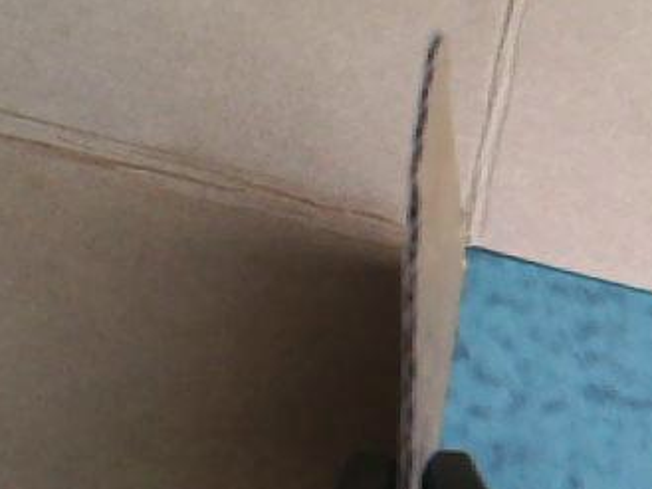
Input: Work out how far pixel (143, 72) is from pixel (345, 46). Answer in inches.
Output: 1.5in
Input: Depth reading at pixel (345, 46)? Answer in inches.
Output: 7.2in
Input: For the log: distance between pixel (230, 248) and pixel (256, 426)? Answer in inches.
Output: 1.3in
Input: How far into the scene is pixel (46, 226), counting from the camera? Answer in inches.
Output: 6.7in
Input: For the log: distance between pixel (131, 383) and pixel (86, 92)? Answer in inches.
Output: 2.0in
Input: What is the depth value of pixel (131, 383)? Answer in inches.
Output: 6.8in
